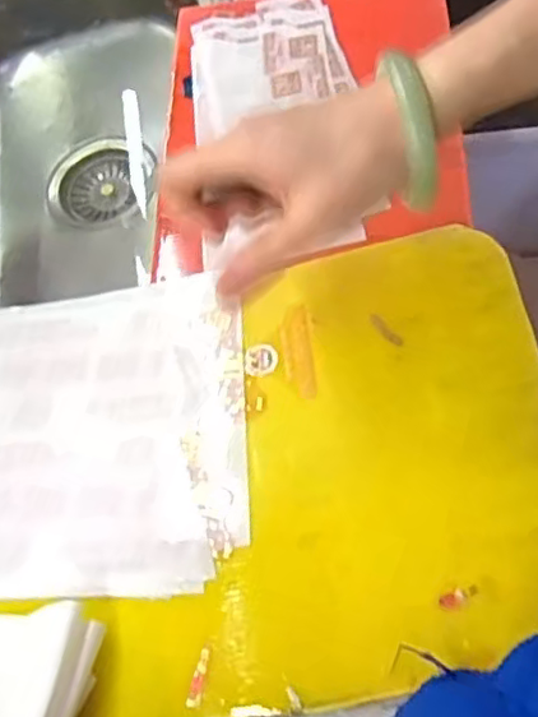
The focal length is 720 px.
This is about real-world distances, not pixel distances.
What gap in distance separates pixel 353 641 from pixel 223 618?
0.07 m

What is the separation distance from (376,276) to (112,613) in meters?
0.24

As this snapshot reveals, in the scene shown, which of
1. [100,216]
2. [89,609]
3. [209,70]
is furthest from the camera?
[100,216]

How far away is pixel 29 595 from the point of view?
1.385 ft

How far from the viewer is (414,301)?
1.393 ft

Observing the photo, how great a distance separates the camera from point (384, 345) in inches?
16.59

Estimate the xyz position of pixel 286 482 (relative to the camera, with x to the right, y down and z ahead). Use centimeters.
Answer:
(1.2, 6.7, 41.2)

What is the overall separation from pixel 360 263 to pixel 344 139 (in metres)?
0.14

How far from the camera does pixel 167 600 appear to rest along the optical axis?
403 millimetres

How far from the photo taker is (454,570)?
14.44 inches

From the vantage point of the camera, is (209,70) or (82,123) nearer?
(209,70)

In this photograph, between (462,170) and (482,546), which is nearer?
(482,546)

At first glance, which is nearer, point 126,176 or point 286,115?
point 286,115

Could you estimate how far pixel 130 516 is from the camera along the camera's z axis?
1.403ft

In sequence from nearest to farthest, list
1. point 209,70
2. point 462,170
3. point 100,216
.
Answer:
point 462,170
point 209,70
point 100,216

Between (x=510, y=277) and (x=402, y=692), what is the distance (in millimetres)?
226

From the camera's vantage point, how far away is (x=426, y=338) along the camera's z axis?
416mm

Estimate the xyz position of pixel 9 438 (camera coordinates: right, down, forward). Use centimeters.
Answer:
(-15.4, 4.5, 46.3)

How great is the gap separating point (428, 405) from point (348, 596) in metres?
0.11

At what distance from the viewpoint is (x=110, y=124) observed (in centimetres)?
70.8

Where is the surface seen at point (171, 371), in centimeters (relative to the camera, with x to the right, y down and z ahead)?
(-5.7, 0.6, 44.9)

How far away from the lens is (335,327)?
0.43 m

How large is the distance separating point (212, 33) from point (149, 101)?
0.16 meters
